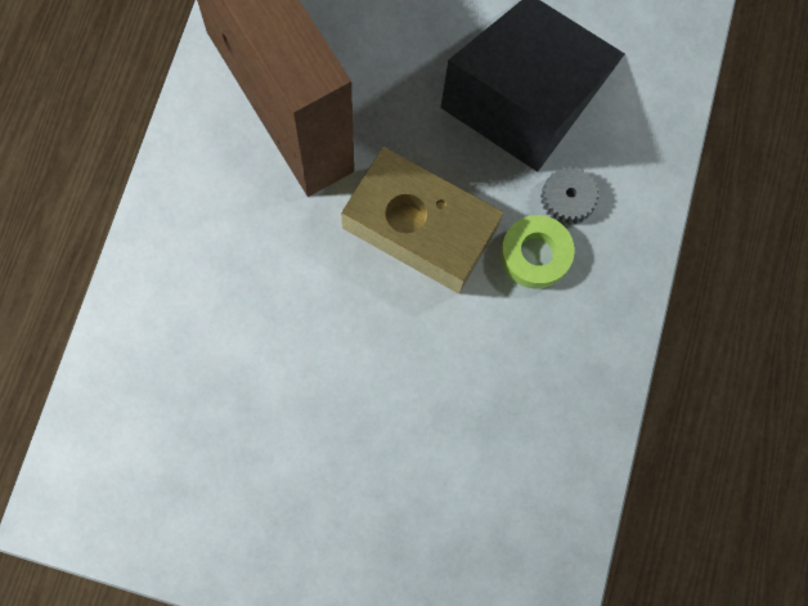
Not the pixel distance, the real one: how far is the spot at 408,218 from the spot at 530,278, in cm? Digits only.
12
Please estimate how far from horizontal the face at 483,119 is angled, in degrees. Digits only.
90
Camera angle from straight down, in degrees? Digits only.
15
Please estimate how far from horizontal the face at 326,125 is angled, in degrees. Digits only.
90
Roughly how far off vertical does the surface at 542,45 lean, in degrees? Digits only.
58
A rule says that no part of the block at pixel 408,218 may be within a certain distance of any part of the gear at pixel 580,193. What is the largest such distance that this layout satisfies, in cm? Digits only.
5
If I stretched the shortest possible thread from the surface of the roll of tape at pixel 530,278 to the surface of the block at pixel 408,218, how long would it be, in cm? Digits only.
1
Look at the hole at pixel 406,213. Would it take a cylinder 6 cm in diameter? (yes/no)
No
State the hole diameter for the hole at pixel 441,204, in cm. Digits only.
1
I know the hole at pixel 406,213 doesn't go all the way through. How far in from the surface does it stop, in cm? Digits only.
3
